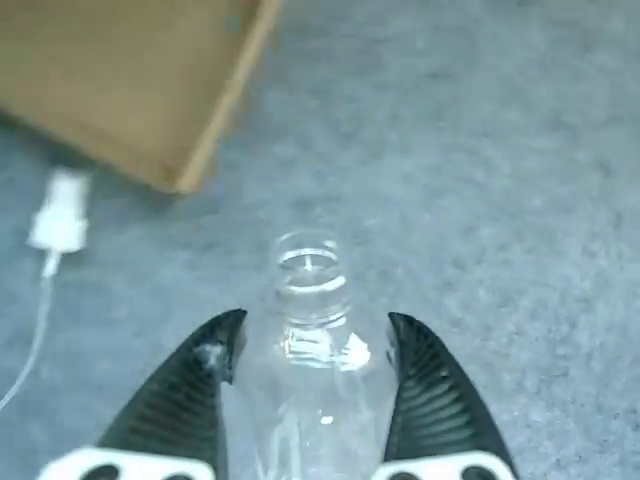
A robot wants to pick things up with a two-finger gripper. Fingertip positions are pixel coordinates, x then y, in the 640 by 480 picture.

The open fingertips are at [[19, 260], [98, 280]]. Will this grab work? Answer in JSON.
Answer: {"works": false, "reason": "misses"}

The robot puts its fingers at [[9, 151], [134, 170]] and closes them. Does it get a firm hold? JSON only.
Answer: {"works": false, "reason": "slips"}

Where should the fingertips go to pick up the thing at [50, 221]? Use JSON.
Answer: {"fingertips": [[28, 199], [110, 218]]}

